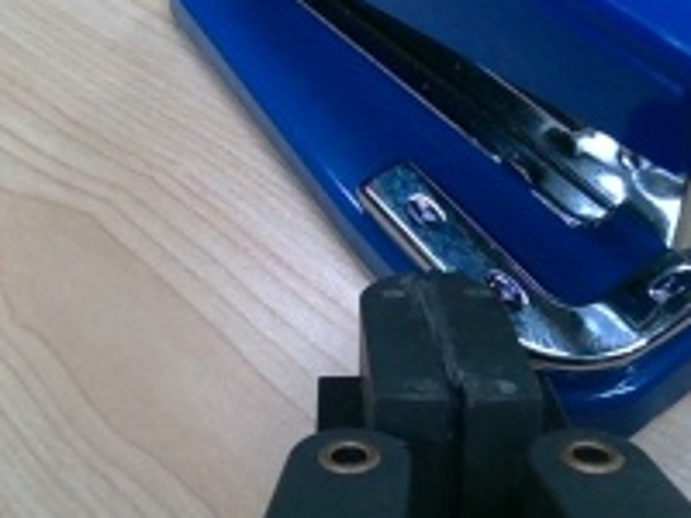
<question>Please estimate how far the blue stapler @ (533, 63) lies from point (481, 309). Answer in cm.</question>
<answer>That's roughly 2.7 cm.</answer>
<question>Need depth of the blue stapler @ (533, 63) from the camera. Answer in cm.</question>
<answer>Approximately 8.0 cm.</answer>
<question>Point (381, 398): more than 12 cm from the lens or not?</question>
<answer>no</answer>
